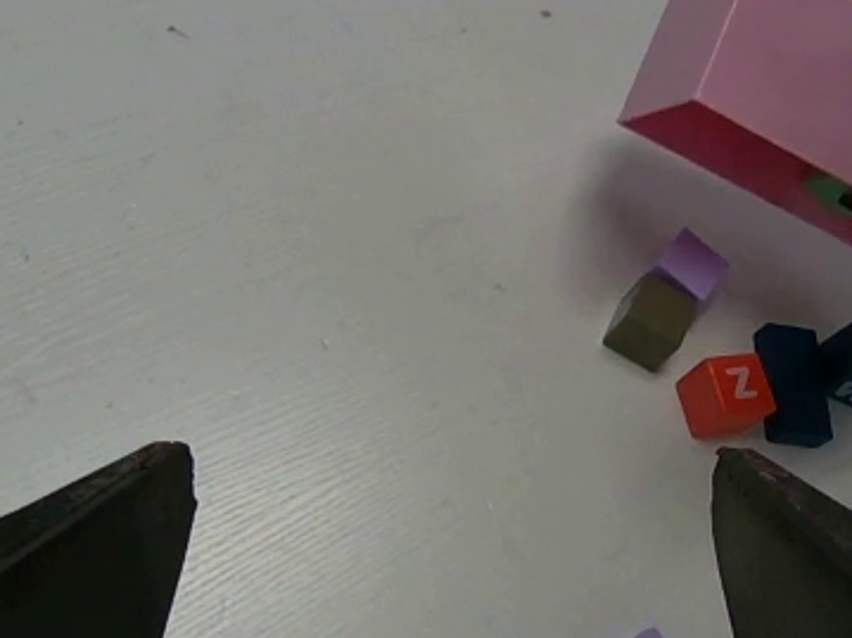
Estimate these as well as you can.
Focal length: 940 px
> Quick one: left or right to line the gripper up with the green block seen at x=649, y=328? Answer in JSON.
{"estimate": "right"}
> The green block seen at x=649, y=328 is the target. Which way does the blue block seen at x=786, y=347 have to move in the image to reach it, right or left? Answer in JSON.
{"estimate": "left"}
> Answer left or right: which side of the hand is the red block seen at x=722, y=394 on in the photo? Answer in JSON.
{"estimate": "right"}
